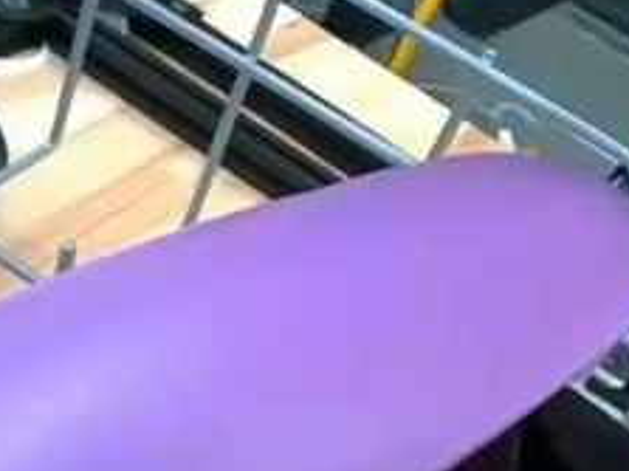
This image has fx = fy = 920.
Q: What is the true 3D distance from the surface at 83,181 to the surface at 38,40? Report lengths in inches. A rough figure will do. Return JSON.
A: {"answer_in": 4}
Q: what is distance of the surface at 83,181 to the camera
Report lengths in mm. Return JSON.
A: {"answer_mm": 406}
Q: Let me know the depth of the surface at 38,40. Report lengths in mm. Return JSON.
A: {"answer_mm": 467}
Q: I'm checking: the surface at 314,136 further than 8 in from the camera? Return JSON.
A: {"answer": true}
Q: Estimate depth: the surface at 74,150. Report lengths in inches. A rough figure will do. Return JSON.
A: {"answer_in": 16}
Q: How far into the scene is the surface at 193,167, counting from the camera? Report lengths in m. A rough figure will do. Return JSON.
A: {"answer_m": 0.44}
